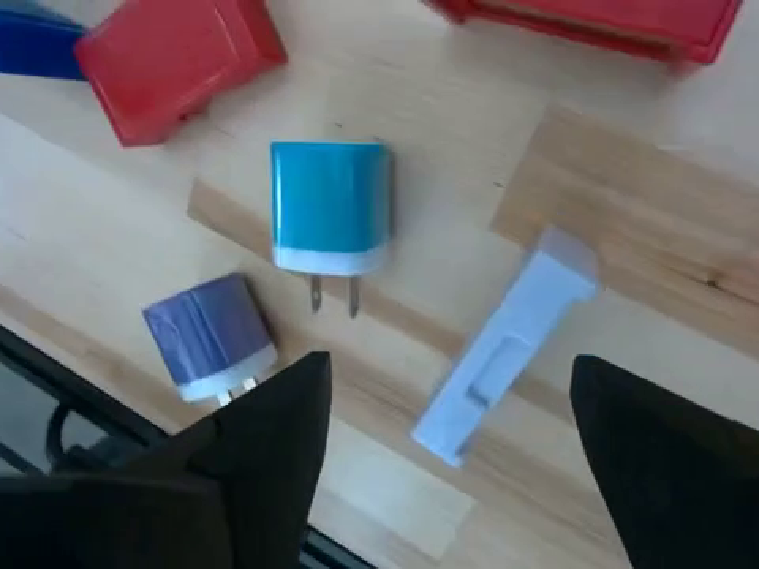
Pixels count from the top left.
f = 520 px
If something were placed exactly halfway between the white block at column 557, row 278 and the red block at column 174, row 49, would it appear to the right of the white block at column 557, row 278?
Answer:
No
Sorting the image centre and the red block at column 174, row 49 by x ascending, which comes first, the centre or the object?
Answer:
The object
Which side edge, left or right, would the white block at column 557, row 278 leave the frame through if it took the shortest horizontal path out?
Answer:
Right
